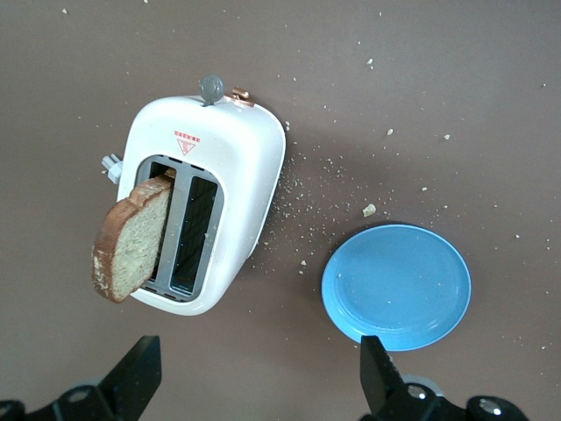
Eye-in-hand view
**Viewed in portrait after an anticlockwise quarter-turn, does the blue plate at (396,284) lie toward the top or bottom?**
top

**Could a small leftward step, from the camera's view, help line the gripper up with the toaster?**
yes

**In the camera image, which side of the toaster, right or left, is the one nearer the gripper?**
right

**To retreat from the blue plate at (396,284), should a gripper at the image's centre head left or right in the picture?**
left

